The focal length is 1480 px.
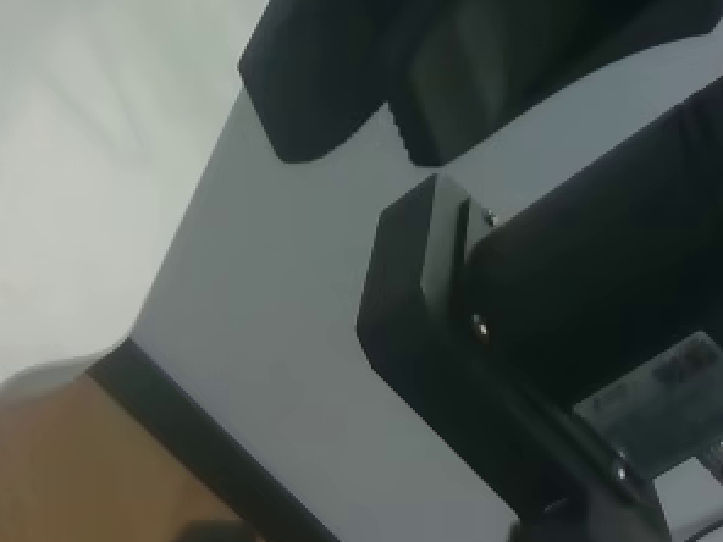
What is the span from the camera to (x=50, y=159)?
0.404 metres

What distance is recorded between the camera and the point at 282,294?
1.464 m

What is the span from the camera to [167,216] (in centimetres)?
43.7

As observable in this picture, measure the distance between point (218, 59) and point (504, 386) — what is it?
163 millimetres

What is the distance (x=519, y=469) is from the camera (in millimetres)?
422

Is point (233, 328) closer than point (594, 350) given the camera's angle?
No

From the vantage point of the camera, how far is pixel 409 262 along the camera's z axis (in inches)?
17.60

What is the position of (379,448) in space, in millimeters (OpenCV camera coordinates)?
(19, 184, 1548)

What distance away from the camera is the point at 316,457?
61.80 inches

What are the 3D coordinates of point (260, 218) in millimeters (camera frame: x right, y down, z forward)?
(-98, -50, 1421)

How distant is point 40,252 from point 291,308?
1090 mm

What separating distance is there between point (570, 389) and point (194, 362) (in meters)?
1.118

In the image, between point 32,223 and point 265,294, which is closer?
point 32,223

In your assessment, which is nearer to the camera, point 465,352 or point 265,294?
point 465,352

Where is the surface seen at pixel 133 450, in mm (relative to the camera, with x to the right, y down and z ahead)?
(-238, 187, 1557)

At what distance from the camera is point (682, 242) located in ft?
1.368

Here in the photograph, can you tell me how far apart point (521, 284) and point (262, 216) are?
0.988 m

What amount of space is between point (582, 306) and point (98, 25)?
0.565ft

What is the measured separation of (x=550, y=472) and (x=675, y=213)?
0.081 meters

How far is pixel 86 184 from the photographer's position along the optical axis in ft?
1.352

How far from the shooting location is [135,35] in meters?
0.473
